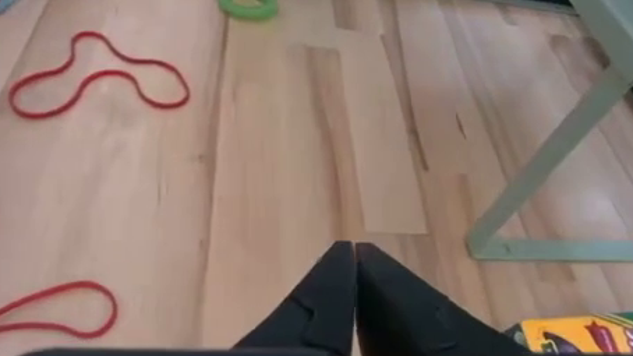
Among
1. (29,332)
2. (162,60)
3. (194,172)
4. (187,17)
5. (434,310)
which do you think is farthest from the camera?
(187,17)

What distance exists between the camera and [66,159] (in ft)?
0.881

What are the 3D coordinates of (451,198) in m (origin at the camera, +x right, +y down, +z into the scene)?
(0.092, 0.014, 0.309)

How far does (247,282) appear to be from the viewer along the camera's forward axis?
24.4cm

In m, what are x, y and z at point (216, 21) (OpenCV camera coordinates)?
(-0.082, -0.129, 0.375)

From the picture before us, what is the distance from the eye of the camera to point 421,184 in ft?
1.018

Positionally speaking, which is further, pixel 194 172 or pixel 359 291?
pixel 194 172

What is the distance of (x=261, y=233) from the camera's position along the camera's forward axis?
10.39 inches

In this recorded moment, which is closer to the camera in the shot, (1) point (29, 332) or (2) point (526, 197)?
(1) point (29, 332)

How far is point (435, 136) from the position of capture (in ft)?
1.127

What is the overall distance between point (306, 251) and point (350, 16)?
0.250 metres

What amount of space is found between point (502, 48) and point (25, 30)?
16.04 inches

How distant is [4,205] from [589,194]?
1.267ft

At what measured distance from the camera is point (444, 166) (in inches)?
12.82

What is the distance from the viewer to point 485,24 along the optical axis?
45.7cm

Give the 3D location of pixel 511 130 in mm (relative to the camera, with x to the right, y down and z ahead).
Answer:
(158, -38, 365)

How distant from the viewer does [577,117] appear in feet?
0.659

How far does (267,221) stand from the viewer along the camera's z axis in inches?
10.62

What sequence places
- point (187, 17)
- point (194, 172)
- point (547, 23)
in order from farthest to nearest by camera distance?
1. point (547, 23)
2. point (187, 17)
3. point (194, 172)

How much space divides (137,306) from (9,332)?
5.6cm

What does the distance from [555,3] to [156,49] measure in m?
0.439

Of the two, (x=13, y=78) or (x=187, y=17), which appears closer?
(x=13, y=78)

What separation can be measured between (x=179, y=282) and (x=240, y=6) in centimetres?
25.4
